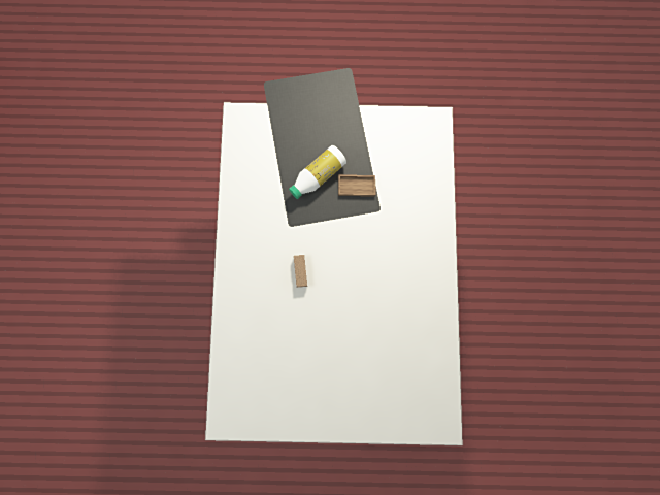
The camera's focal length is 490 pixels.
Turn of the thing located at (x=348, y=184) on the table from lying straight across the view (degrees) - 1 deg
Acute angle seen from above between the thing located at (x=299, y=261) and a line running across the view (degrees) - 84 deg
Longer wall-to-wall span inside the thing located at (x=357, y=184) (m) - 0.077 m
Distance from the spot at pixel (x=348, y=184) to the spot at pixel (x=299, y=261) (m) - 0.215 m
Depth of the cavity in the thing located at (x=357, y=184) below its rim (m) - 0.008 m
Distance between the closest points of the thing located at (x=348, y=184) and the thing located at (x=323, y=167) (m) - 0.009 m
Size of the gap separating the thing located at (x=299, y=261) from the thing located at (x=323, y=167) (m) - 0.127 m
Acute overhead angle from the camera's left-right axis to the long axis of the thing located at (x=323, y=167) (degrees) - 42 deg
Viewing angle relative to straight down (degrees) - 10 deg
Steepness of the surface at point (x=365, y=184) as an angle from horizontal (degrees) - 0 deg
